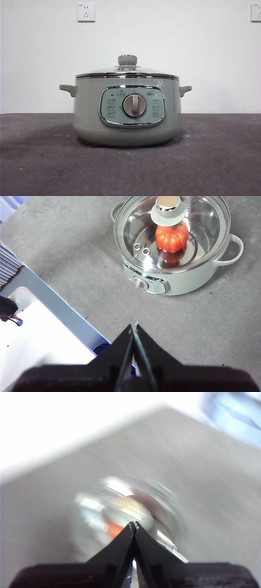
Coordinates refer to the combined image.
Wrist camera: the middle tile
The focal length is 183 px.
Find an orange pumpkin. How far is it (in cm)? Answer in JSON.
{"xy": [171, 237], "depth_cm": 41.5}
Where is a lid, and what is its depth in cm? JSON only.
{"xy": [140, 224], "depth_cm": 48.3}
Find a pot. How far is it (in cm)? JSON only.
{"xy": [180, 279], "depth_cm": 37.1}
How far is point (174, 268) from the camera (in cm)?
35.2
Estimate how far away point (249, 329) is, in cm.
40.9
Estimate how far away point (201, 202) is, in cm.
41.9
